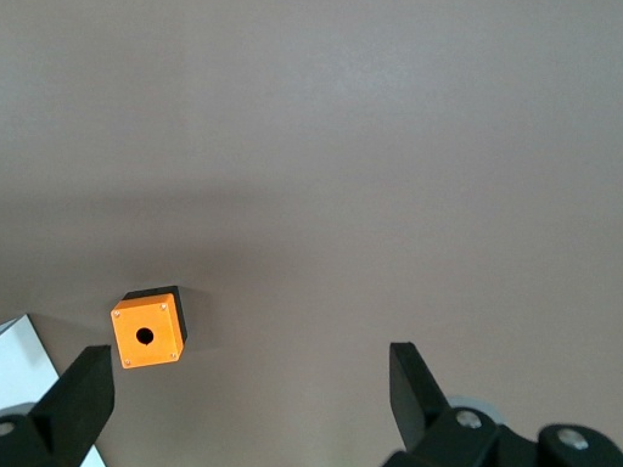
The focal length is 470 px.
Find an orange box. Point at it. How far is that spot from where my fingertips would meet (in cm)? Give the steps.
Where the fingertips would meet: pixel (251, 352), depth ≈ 16.4 cm
Orange box: pixel (149, 321), depth ≈ 58.2 cm
Forward = object depth - fingertip depth = 58.2 - 16.4 = 41.8 cm
Right of the fingertips ≈ -15.5 cm
Down from the fingertips ≈ 11.5 cm
Straight-line distance = √(forward² + right² + down²) = √(41.8² + (-15.5)² + 11.5²) = 46.0 cm
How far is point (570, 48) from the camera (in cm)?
59.9
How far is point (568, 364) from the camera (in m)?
0.657
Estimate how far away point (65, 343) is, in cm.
65.1
